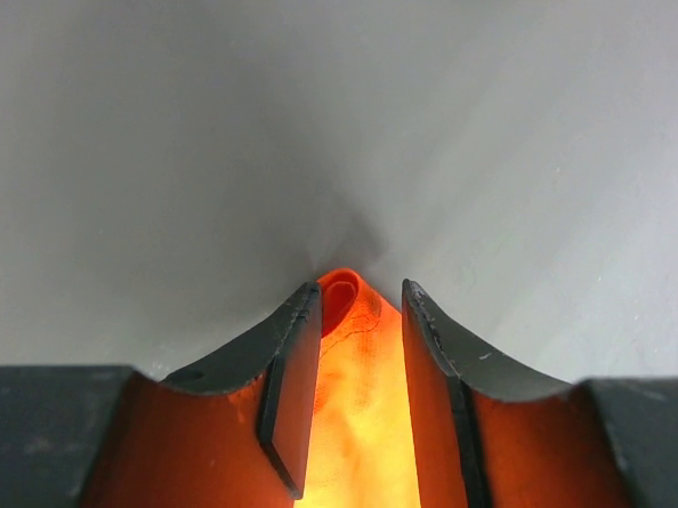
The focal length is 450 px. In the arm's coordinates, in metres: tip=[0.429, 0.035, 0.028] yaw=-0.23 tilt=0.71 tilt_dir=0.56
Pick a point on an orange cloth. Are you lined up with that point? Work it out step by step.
Orange cloth: pixel (362, 465)
Going straight down, the gripper lands at: (352, 286)
Offset right in the picture: about 0.005 m
Offset up in the picture: about -0.091 m
Picture right, in the arm's axes = (cos(yaw), sin(yaw)) = (cos(-0.23), sin(-0.23)) = (0.974, -0.228)
Picture up, in the arm's axes = (-sin(yaw), cos(yaw)) = (0.228, 0.974)
Move = offset right * picture right + offset up * picture up = 0.005 * (0.974, -0.228) + (-0.091) * (0.228, 0.974) = (-0.016, -0.090) m
Target = tip + move = (0.429, 0.035) + (-0.016, -0.090) = (0.413, -0.055) m
Length of the move = sqrt((-0.016)^2 + (-0.090)^2) = 0.091 m
Lined up (within 0.02 m)? 0.091 >= 0.02, so no
